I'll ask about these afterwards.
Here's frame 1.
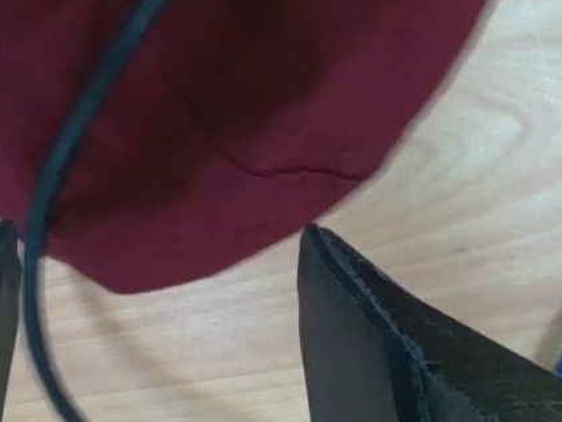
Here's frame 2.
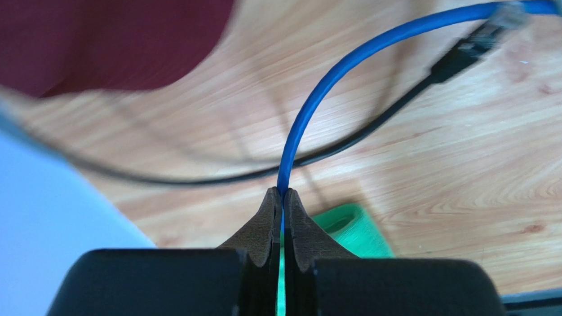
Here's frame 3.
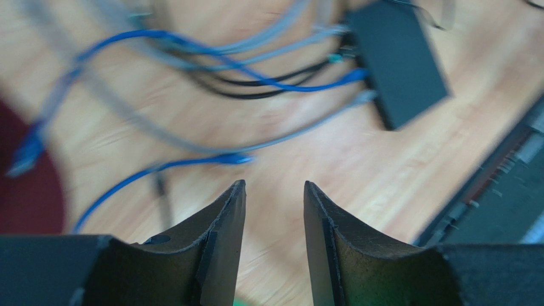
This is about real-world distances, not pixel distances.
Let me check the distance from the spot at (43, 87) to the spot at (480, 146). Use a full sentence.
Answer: Between the spot at (43, 87) and the spot at (480, 146), the distance is 57.8 cm.
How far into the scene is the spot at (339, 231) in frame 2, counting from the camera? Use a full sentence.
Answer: Seen from the camera, the spot at (339, 231) in frame 2 lies at a depth of 22.4 cm.
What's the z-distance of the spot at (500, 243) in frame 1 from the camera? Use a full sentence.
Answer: The camera's distance to the spot at (500, 243) in frame 1 comes out to 31.6 cm.
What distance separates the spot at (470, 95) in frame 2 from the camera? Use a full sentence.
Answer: The spot at (470, 95) in frame 2 has a depth from the camera of 17.9 cm.
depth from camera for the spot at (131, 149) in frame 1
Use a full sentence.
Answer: From the lens, the spot at (131, 149) in frame 1 is about 25.1 cm away.
